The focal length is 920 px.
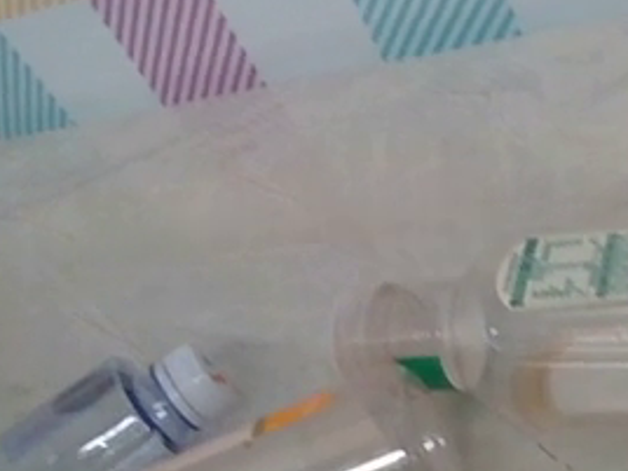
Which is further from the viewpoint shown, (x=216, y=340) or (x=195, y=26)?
(x=195, y=26)

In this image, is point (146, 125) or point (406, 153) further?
point (146, 125)

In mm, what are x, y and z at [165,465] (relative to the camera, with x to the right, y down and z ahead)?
(-51, 79, 315)

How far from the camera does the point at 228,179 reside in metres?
0.54

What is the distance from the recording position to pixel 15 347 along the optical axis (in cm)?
52.2

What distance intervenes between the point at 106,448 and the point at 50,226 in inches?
10.54

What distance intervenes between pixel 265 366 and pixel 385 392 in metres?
0.12

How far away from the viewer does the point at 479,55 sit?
19.75 inches

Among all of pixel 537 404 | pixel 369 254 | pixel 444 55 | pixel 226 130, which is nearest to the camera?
pixel 537 404

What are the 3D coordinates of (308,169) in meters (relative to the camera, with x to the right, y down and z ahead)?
(-0.002, -0.034, 0.504)

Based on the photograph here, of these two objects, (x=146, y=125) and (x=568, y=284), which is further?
(x=146, y=125)

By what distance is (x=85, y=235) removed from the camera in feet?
1.87

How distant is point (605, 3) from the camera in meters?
0.48

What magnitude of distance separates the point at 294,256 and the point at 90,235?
0.17m

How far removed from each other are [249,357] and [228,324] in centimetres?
2.9

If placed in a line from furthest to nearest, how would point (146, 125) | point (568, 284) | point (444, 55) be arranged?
point (146, 125), point (444, 55), point (568, 284)

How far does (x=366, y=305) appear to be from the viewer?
0.33 m

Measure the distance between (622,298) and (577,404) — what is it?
50 millimetres

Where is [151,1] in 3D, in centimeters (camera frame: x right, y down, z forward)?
(-9.7, -14.0, 59.6)

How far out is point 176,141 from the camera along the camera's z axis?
0.60m

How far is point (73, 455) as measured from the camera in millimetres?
362

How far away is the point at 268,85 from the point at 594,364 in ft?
1.24

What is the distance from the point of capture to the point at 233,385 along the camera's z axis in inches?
15.49
